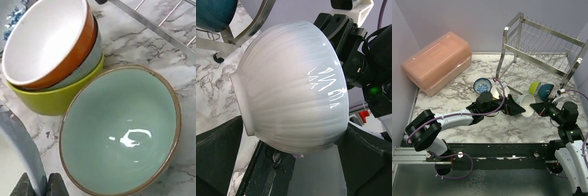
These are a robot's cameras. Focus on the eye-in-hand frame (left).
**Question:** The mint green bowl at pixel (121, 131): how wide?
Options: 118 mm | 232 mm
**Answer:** 118 mm

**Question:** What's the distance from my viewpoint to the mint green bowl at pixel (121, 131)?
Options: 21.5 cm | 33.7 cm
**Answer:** 33.7 cm

